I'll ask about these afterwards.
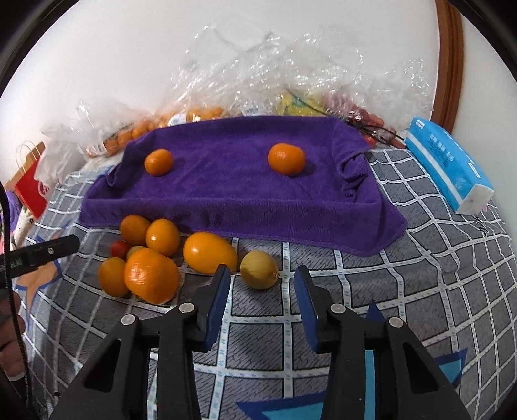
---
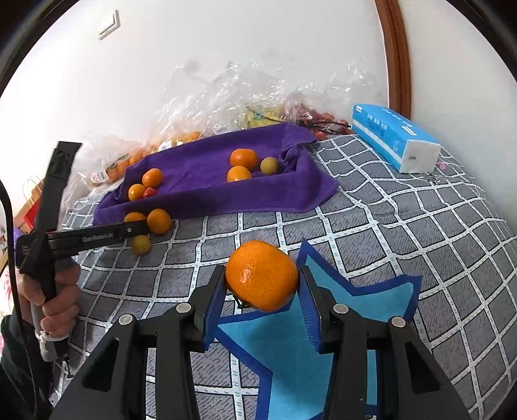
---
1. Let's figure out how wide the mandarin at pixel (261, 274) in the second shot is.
0.041 m
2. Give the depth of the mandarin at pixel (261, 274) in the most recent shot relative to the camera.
0.097 m
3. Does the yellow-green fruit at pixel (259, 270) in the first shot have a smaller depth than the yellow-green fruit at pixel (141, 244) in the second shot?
yes
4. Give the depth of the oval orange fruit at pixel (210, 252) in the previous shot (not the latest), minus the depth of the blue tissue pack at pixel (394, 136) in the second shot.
-0.074 m
